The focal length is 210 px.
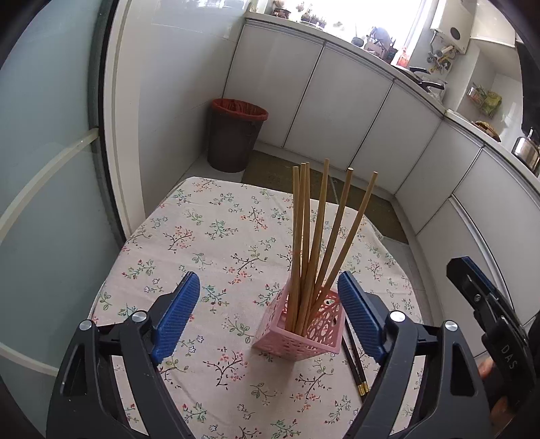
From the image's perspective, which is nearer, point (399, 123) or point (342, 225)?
point (342, 225)

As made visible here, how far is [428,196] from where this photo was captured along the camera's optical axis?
2.932 feet

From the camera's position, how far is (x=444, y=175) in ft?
2.587

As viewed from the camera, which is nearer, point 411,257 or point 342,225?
point 342,225

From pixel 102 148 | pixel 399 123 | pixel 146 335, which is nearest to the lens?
pixel 146 335

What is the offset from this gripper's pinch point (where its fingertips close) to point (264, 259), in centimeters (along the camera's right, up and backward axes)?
(-0.9, -2.9, -22.0)

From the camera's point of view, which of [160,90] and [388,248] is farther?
[388,248]

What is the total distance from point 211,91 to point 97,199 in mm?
766

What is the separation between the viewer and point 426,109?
2.622ft

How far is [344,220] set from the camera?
1.586ft

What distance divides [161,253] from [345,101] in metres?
1.044

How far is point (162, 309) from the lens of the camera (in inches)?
2.93

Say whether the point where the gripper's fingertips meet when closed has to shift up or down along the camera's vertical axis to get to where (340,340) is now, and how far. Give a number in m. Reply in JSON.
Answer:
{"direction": "down", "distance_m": 0.087}

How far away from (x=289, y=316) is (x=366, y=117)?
3.554ft

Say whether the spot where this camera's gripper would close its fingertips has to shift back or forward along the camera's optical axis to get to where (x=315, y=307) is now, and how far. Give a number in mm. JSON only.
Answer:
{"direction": "forward", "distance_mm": 93}

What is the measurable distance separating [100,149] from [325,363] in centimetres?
42.1

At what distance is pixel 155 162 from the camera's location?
55.1 cm

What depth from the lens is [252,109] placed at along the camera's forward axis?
91.3cm

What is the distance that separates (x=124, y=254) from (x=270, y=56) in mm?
1014

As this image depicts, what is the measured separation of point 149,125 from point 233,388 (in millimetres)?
581

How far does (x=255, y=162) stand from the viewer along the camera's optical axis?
107.7 cm

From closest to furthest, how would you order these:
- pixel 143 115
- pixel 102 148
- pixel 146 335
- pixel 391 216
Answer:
pixel 146 335, pixel 102 148, pixel 143 115, pixel 391 216

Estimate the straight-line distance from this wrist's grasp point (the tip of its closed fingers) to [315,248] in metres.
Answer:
0.084

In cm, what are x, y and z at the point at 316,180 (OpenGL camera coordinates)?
(26.0, 23.1, -114.0)

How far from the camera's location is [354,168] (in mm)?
1147

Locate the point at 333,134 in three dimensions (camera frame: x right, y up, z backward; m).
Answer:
(0.344, 0.468, -1.026)

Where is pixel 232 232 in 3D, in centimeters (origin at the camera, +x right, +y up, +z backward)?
(-6.8, -2.0, -37.0)
